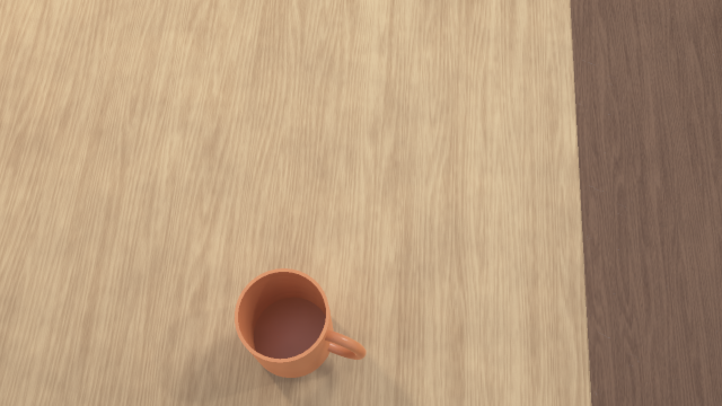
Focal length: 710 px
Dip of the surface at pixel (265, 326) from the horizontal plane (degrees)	0
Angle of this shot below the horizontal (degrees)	69
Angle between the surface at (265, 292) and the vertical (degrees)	0
